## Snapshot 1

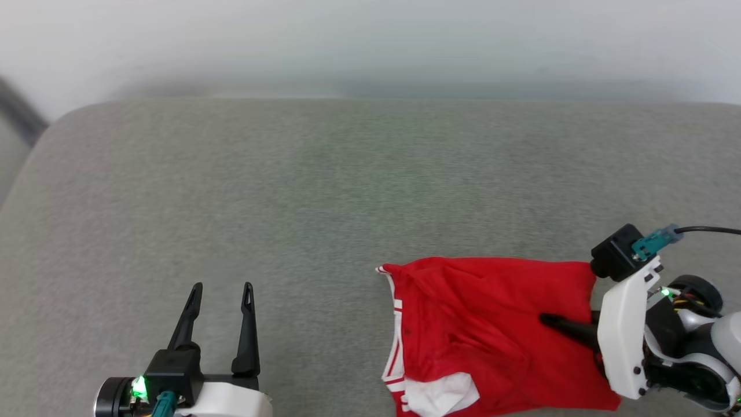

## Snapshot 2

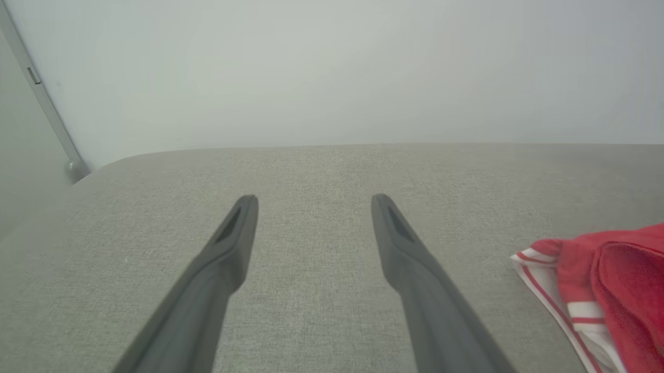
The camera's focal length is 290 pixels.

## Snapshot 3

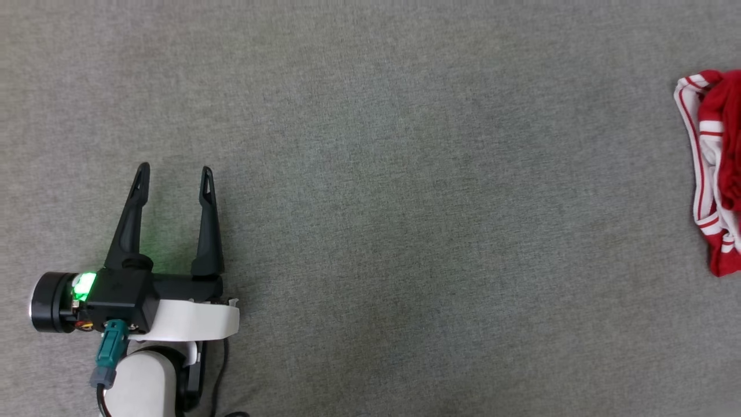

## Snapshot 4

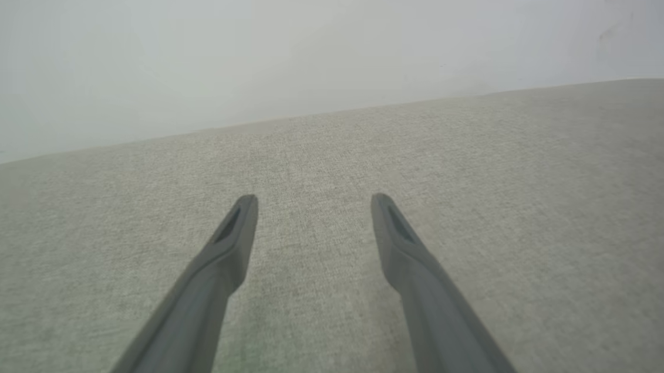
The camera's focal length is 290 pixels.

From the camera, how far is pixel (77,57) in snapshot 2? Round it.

59cm

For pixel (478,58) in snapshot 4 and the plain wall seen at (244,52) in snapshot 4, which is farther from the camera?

pixel (478,58) in snapshot 4

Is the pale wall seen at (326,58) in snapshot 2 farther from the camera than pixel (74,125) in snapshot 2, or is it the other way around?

pixel (74,125) in snapshot 2

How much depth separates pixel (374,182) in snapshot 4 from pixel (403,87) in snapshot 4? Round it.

33cm

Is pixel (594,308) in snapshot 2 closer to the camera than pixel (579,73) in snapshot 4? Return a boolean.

true

